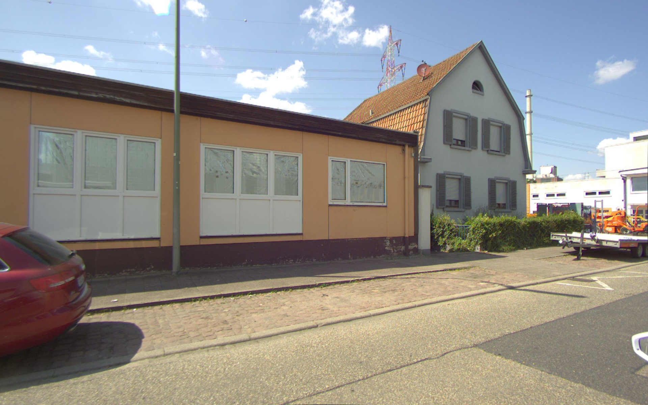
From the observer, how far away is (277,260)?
891 centimetres

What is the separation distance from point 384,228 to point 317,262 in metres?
3.07

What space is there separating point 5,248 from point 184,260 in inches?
176

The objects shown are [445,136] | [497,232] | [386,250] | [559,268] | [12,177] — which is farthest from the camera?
[445,136]

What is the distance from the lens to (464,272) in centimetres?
838

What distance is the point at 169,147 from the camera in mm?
7609

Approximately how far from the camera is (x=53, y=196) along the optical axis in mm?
6575

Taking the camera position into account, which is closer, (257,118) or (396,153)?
(257,118)

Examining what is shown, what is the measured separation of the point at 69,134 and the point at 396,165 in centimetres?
879

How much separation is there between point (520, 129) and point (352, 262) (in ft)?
54.2

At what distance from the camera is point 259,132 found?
8.74 metres

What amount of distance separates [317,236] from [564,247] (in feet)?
34.5

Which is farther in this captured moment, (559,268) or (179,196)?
(559,268)

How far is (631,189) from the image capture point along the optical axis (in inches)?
1347

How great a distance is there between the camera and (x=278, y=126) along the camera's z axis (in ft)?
29.6

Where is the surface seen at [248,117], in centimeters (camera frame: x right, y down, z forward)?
(-203, -218, 863)

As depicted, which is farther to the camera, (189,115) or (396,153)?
(396,153)

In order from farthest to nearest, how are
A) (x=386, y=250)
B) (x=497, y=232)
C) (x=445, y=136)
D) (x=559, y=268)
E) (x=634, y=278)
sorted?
(x=445, y=136) > (x=497, y=232) > (x=386, y=250) > (x=559, y=268) > (x=634, y=278)

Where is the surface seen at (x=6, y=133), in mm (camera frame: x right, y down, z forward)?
(-5941, -1281, 6178)

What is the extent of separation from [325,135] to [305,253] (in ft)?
11.0

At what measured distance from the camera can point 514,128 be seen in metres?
19.9

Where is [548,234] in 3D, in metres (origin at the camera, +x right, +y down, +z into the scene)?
(8.75, 1.12, 13.10)

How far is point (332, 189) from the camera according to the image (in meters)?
9.99
